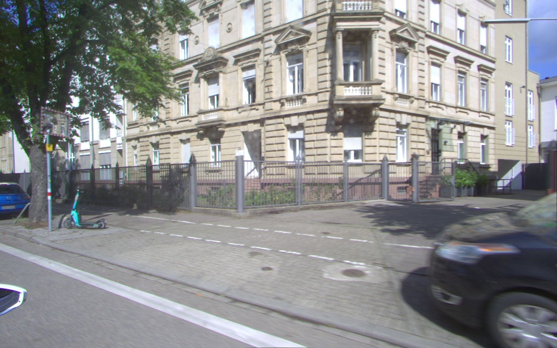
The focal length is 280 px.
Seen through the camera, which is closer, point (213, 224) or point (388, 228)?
point (388, 228)

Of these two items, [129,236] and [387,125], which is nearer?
[129,236]

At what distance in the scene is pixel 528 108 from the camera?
2355 centimetres

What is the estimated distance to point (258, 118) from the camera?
1690 centimetres

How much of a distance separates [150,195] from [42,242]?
5993mm

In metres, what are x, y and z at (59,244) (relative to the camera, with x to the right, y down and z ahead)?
(-5.43, 1.54, 7.06)

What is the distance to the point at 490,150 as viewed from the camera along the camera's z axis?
2057 cm

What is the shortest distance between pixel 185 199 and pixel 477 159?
63.5ft

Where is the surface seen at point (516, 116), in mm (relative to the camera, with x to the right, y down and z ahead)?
(18902, -4839, 22669)

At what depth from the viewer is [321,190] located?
41.0ft

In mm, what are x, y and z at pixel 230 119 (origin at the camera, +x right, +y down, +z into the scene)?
(-3107, -3710, 18294)

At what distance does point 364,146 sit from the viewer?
14572 mm

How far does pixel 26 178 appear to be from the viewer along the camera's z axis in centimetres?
2147

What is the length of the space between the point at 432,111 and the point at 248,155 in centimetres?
1159

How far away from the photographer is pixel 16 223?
9718 mm

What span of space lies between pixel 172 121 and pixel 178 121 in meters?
0.63

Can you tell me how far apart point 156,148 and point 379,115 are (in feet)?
57.2

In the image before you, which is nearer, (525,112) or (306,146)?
(306,146)

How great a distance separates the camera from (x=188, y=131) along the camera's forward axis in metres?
20.4

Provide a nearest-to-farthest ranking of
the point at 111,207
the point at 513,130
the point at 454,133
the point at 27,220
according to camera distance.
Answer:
1. the point at 27,220
2. the point at 111,207
3. the point at 454,133
4. the point at 513,130

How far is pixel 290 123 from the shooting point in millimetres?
15742

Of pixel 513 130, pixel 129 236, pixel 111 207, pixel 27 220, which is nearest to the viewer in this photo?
pixel 129 236

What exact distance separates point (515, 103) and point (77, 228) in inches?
1164
